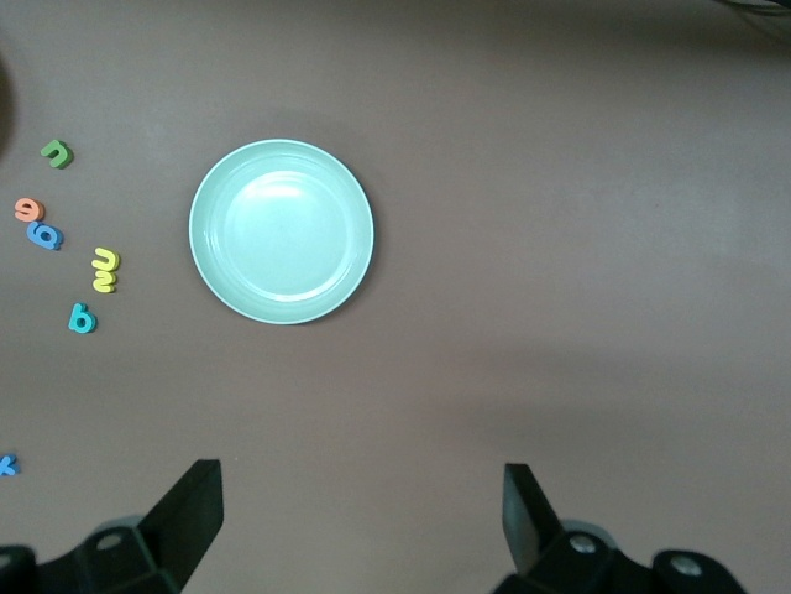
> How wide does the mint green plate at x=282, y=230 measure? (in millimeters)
200
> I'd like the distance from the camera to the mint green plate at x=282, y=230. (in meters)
0.536
